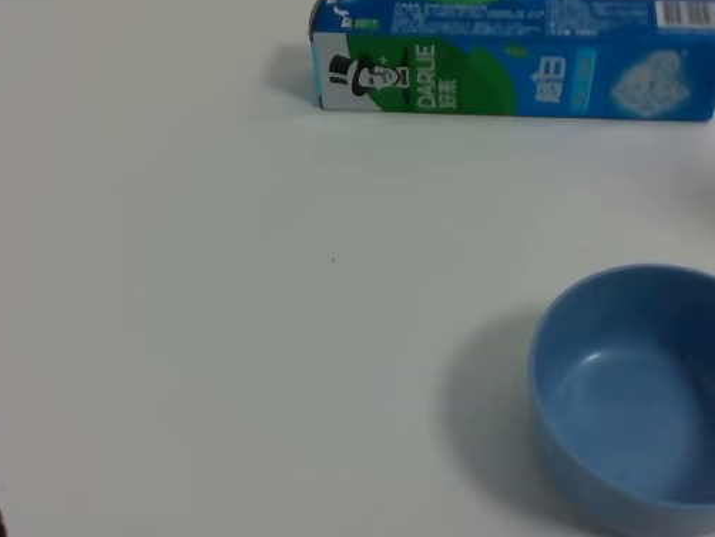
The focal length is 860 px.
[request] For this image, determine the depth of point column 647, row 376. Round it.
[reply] ~40 centimeters.
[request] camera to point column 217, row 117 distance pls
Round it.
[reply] ~54 centimeters.
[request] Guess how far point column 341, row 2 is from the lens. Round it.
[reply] ~51 centimeters.
